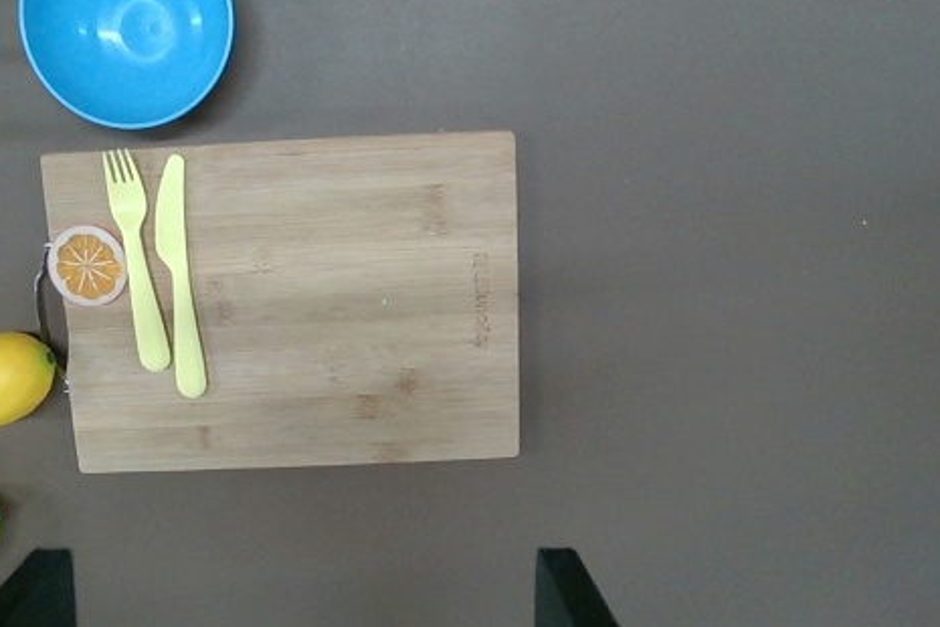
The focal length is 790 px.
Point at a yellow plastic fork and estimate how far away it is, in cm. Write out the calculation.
Location: (128, 199)
Opposite edges: (118, 151), (160, 369)
Span in the image = √((160 − 118)² + (369 − 151)²) = 222 px
Real span ≈ 15.7 cm
Distance = focal length × real span / span in the image = 790 × 15.7 / 222 = 55.9 cm
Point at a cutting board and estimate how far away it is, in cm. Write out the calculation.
Location: (356, 259)
Opposite edges: (65, 311), (515, 294)
Span in the image = √((515 − 65)² + (311 − 294)²) = 450 px
Real span ≈ 32.3 cm
Distance = focal length × real span / span in the image = 790 × 32.3 / 450 = 56.7 cm
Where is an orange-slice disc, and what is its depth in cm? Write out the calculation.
Location: (87, 259)
Opposite edges: (47, 264), (126, 264)
Span in the image = 126 − 47 = 79 px
Real span ≈ 5.7 cm
Distance = focal length × real span / span in the image = 790 × 5.7 / 79 = 57.0 cm
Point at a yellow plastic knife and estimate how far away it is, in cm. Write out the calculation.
Location: (172, 225)
Opposite edges: (165, 167), (189, 397)
Span in the image = √((189 − 165)² + (397 − 167)²) = 231 px
Real span ≈ 16.6 cm
Distance = focal length × real span / span in the image = 790 × 16.6 / 231 = 56.8 cm
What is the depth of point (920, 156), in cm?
54.9
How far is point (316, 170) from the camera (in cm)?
54.3
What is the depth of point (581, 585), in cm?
13.1
